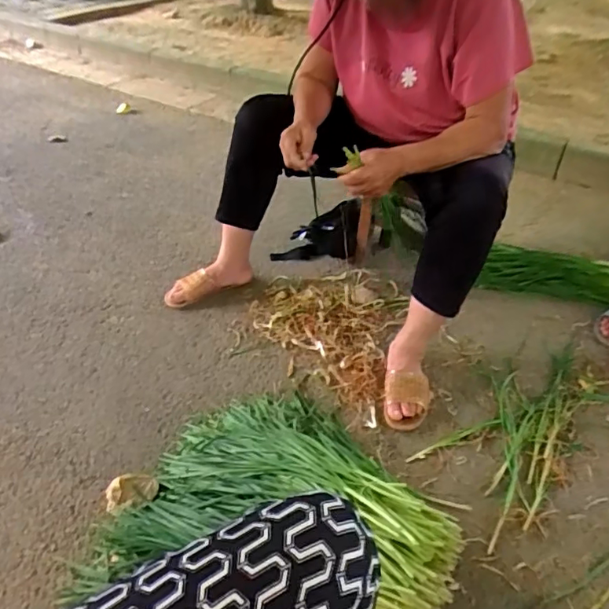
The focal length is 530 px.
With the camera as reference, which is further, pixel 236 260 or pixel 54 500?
pixel 236 260

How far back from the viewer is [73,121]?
7.679 ft

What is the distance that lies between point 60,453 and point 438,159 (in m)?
0.883

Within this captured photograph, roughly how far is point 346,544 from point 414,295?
0.741 meters

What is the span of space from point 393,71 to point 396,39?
7.8cm

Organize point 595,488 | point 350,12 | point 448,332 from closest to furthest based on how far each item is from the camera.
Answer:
point 595,488, point 350,12, point 448,332

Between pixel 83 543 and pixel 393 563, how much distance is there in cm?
48.2

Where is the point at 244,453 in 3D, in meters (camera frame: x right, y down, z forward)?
(-0.098, 0.245, 0.873)

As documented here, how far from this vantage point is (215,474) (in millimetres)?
863

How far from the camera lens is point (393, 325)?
50.19 inches

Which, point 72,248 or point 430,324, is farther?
point 72,248

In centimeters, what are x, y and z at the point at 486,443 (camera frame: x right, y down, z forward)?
(35.0, 26.8, 101.5)

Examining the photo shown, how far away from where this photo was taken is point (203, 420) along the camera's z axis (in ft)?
3.355

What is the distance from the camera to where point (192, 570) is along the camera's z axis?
367 mm

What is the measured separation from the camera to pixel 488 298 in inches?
54.81

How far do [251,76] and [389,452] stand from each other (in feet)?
6.995

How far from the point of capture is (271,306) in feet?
4.292

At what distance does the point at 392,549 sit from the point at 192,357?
618 mm

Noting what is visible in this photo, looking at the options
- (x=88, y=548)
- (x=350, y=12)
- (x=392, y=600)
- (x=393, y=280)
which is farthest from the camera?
(x=393, y=280)

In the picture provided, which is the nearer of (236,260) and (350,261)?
(236,260)

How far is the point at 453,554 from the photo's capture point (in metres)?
0.789

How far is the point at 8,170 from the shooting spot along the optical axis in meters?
1.946

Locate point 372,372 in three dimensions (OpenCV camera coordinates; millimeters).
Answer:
(147, 147, 1149)
